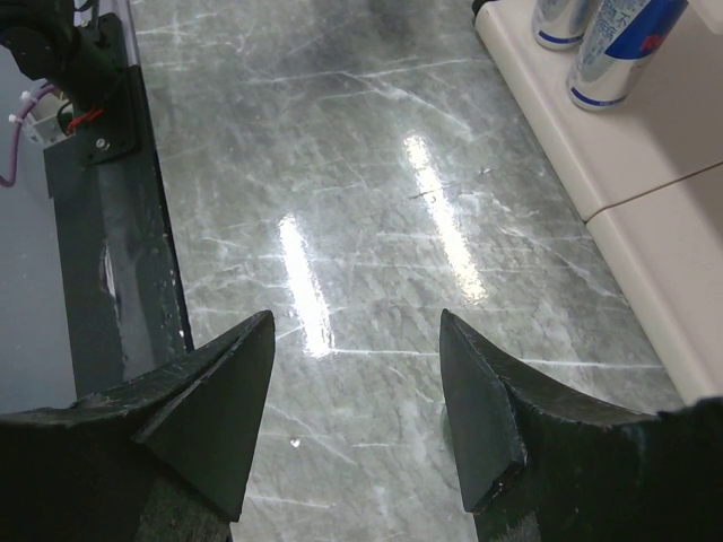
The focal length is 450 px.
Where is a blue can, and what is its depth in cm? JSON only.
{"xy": [628, 28], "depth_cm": 29.1}
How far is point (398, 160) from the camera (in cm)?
42.5
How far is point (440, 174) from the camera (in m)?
0.414
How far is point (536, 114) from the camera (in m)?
0.393
